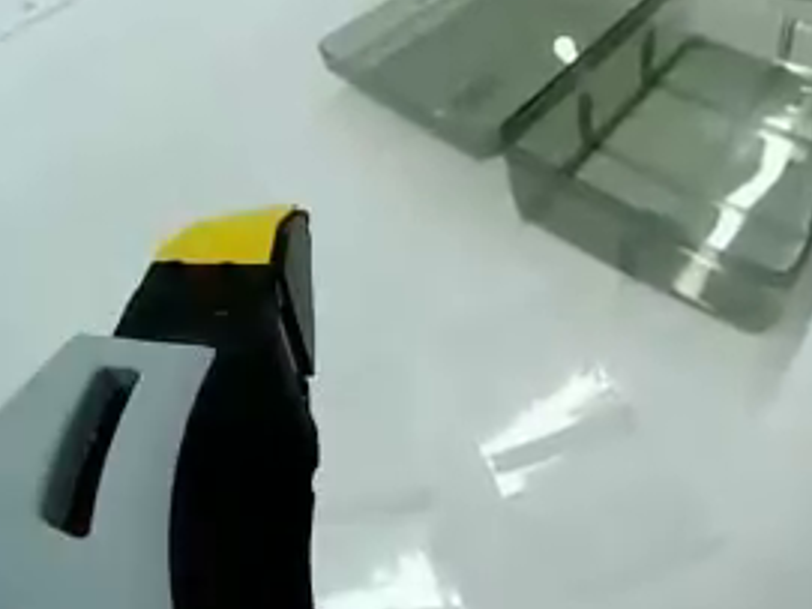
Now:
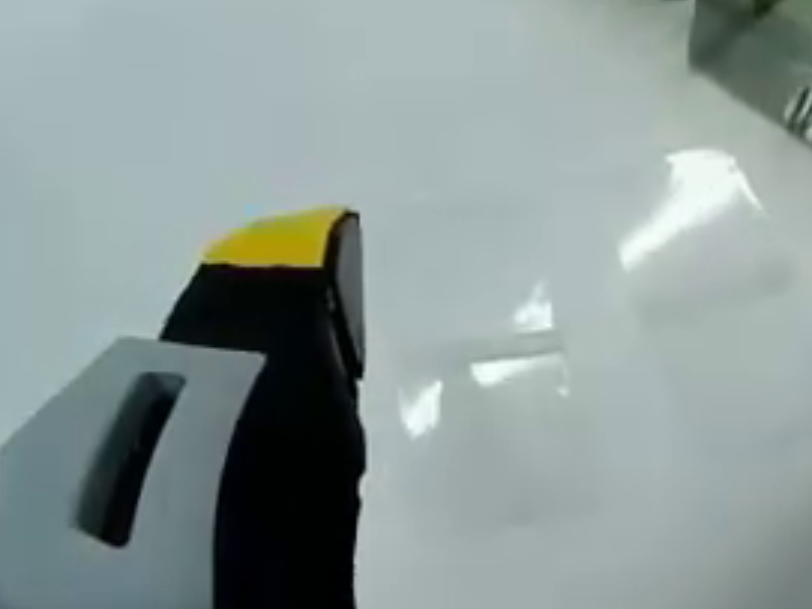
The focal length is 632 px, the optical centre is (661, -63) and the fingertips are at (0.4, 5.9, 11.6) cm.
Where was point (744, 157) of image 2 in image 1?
[583, 308]
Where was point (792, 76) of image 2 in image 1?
[626, 214]
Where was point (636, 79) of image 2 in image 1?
[470, 239]
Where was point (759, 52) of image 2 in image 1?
[589, 195]
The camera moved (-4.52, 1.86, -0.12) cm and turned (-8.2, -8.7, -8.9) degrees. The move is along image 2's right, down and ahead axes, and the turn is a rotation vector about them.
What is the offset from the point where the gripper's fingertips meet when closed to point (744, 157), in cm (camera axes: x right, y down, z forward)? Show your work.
Same point in image 1: (583, 308)
Lens distortion: too large to triangulate
Depth: about 21.7 cm
Right of the camera: about 3.0 cm
Down from the camera: about 7.9 cm
From the fingertips = (right, down, depth) - fingertips = (3.0, 7.9, 21.7) - (0.4, 5.9, 11.6) = (2.6, 2.0, 10.1) cm
Is that point where the fingertips would close? no
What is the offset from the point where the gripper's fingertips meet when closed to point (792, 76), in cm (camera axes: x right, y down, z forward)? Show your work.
Same point in image 1: (626, 214)
Lens distortion: too large to triangulate
Depth: about 20.8 cm
Right of the camera: about 4.5 cm
Down from the camera: about 4.7 cm
From the fingertips = (right, down, depth) - fingertips = (4.5, 4.7, 20.8) - (0.4, 5.9, 11.6) = (4.1, -1.2, 9.2) cm
Is that point where the fingertips would close? no
